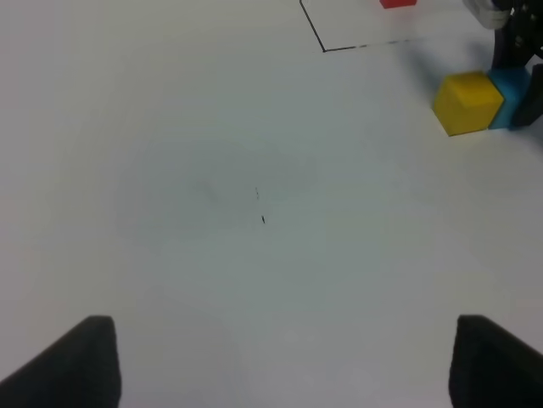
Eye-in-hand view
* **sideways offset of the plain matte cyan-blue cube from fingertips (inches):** 8.1 to the right
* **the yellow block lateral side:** right
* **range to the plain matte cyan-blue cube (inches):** 18.0
